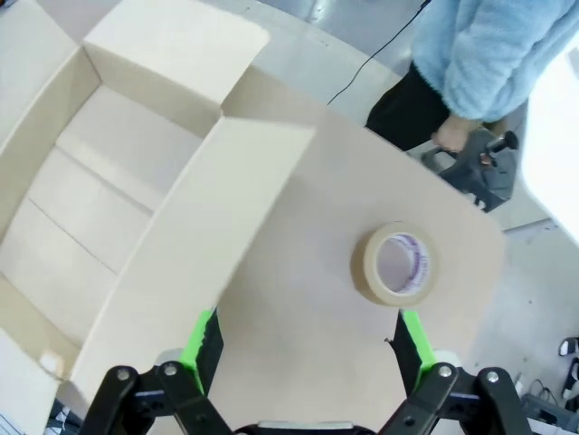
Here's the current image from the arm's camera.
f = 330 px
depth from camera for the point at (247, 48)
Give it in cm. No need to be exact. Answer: 35 centimetres
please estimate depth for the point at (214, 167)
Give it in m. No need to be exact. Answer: 0.33 metres
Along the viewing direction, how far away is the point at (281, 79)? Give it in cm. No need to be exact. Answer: 144 centimetres
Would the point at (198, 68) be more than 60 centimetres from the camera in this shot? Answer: no
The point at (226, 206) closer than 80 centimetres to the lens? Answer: yes
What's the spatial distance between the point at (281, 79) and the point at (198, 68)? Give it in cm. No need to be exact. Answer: 121 centimetres
